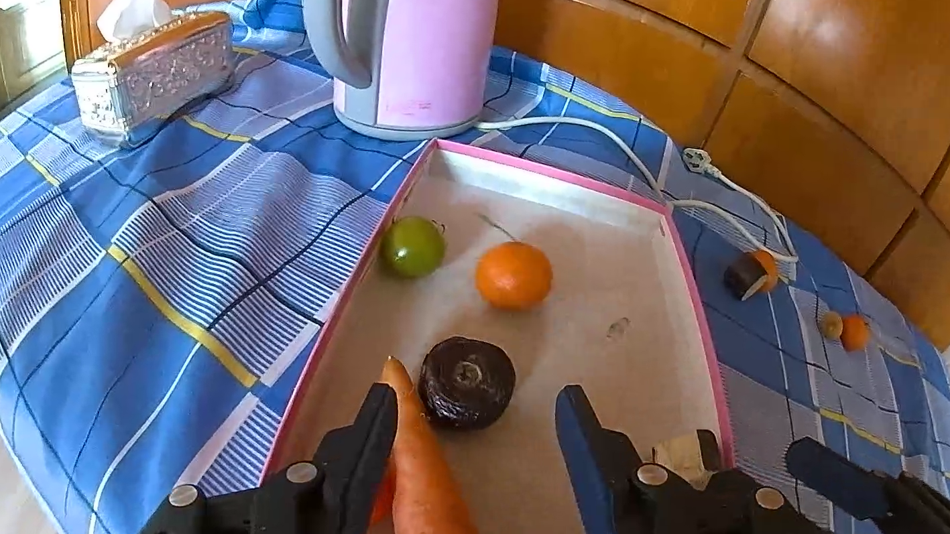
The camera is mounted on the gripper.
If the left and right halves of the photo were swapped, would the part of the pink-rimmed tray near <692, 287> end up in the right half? No.
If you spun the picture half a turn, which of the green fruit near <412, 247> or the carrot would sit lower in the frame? The green fruit.
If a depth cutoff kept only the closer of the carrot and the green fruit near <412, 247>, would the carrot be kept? Yes.
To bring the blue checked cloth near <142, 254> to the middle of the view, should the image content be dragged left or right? Right.
